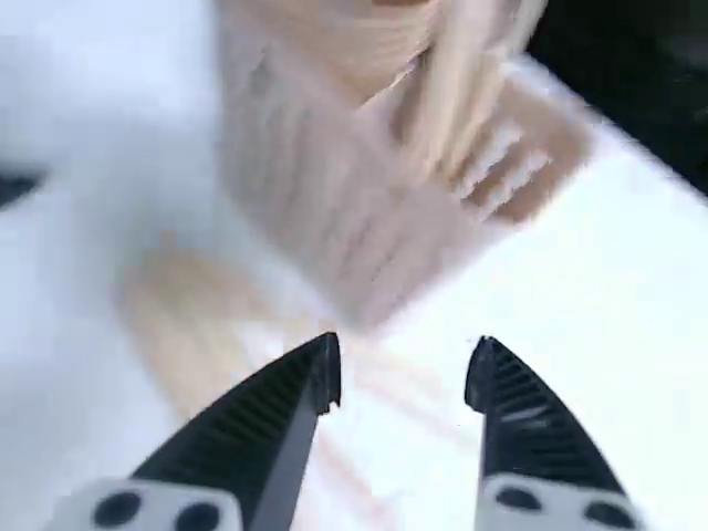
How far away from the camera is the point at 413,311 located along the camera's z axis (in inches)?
12.27

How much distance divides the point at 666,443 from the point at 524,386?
0.281 metres

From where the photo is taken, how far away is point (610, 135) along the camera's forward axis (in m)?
0.421

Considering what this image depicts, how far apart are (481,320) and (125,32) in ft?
1.014

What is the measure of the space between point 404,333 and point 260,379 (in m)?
0.200

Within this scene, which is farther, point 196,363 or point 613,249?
point 613,249

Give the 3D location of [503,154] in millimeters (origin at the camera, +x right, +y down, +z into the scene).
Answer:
(64, -52, 232)

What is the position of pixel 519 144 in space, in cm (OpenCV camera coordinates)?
(6.8, -5.4, 22.2)

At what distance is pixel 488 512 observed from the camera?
7.3 cm

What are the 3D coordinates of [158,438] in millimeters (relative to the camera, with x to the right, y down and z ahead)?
(-104, 86, 251)

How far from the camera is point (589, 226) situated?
0.376m

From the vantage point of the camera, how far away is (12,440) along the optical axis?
0.235 m

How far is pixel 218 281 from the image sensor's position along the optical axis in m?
0.287

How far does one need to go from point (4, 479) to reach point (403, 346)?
8.20 inches

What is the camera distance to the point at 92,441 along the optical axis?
9.52 inches

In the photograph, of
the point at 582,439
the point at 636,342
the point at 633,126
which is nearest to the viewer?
the point at 582,439

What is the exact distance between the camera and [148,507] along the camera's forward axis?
0.073 metres

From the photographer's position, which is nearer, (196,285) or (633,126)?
(196,285)

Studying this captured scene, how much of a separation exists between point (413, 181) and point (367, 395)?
0.144 meters

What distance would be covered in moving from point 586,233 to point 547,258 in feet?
0.145

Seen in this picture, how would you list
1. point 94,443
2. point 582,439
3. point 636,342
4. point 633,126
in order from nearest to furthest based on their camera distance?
point 582,439 < point 94,443 < point 636,342 < point 633,126

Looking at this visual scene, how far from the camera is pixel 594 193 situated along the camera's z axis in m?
0.390
